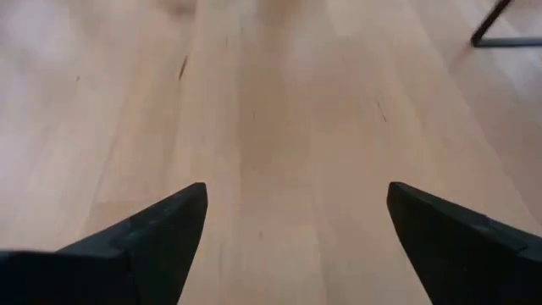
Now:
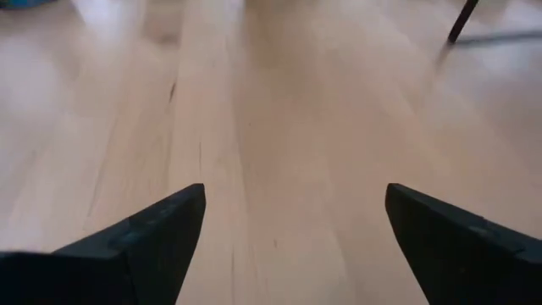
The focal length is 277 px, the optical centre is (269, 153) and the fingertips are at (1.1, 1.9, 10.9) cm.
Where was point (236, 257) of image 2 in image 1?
[224, 248]
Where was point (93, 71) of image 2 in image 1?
[109, 38]
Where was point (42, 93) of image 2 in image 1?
[60, 56]
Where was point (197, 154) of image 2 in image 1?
[200, 144]
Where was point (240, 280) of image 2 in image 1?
[225, 270]
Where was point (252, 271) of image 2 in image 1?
[237, 263]
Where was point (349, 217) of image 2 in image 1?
[335, 216]
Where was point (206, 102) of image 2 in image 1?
[213, 85]
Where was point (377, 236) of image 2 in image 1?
[359, 237]
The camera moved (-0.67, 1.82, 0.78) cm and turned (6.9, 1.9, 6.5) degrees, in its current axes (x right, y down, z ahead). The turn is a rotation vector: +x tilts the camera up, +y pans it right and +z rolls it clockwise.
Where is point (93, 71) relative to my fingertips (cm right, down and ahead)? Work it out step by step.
Same point in image 1: (109, 38)
Lens distortion: small
Without the rotation = (109, 38) rotated by (-6.9, -1.9, -6.5) degrees = (93, 92)
Parallax in y = 92 - 71 = 21 px
Pixels from centre = 92 - 153 = -61 px
Depth = (focal length * move down - pixels from centre * move ahead) / parallax = (277 * 1.82 - (-61) * 0.78) / 21 = (504.14 - (-47.58)) / 21 = 551.72 / 21 = 26.3 cm
Right of the camera ~ -16.9 cm
Down from the camera ~ -7.9 cm
Offset = (right, down, depth) - fingertips = (-16.9, -7.9, 26.3) - (1.1, 1.9, 10.9) = (-18.0, -9.8, 15.4) cm
Between the fingers? no
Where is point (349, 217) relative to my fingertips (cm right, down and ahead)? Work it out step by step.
Same point in image 1: (335, 216)
Lens distortion: small
Without the rotation = (335, 216) rotated by (-6.9, -1.9, -6.5) degrees = (336, 244)
Parallax in y = 244 - 217 = 27 px
Pixels from centre = 244 - 153 = 91 px
Depth = (focal length * move down - pixels from centre * move ahead) / parallax = (277 * 1.82 - 91 * 0.78) / 27 = (504.14 - 70.98) / 27 = 433.16 / 27 = 16.0 cm
Right of the camera = (x - centre x) * depth / focal length = (349 - 269) * 16.0 / 277 = 4.6 cm
Down from the camera = (y - centre y) * depth / focal length = (217 - 153) * 16.0 / 277 = 3.7 cm
Offset = (right, down, depth) - fingertips = (4.6, 3.7, 16.0) - (1.1, 1.9, 10.9) = (3.5, 1.8, 5.1) cm
Between the fingers? no
